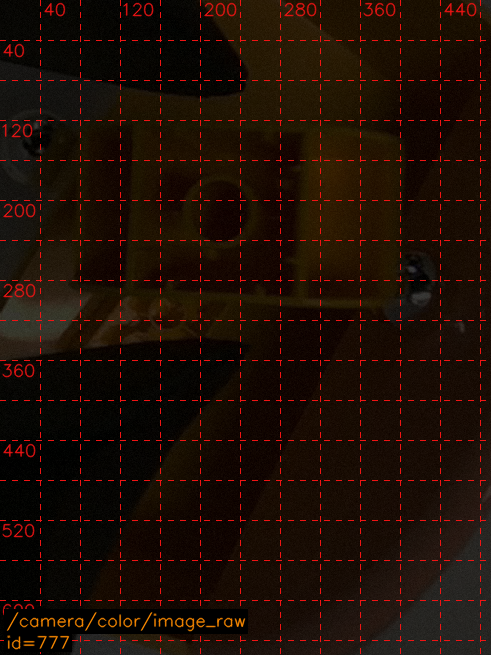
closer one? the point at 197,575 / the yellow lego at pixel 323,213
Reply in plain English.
The yellow lego at pixel 323,213 is closer to the camera.

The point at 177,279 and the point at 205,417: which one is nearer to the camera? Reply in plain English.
The point at 177,279, it seems.

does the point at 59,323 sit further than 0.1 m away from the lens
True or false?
true

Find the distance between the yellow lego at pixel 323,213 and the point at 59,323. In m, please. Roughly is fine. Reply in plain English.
~0.16 m

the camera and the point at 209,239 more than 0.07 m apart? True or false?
true

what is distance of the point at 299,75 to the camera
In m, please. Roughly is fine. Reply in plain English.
It's 0.30 m away.

